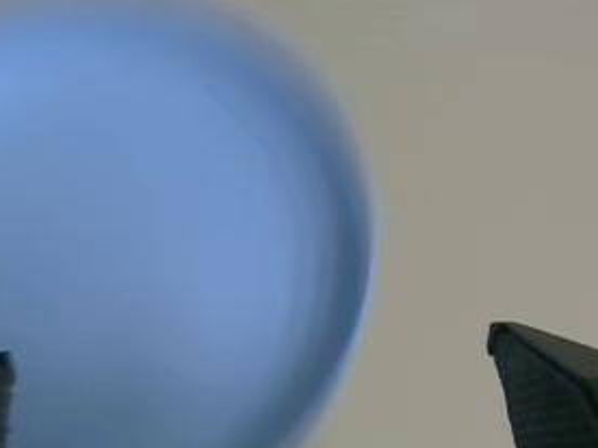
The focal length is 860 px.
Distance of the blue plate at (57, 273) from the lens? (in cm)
27 cm
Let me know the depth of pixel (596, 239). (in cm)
29 cm
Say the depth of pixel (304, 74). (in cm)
29 cm
